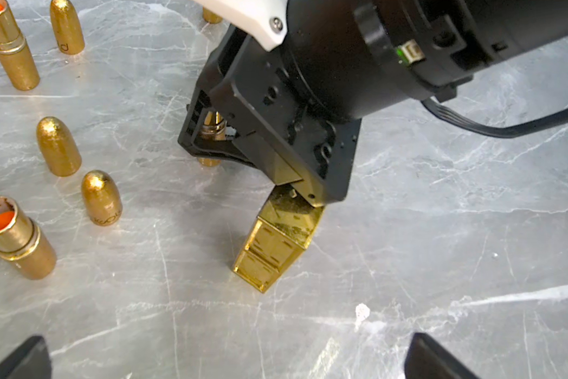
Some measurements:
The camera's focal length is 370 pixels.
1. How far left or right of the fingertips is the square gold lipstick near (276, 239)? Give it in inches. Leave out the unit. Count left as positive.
-0.8
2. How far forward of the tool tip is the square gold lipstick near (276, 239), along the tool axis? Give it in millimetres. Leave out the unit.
59
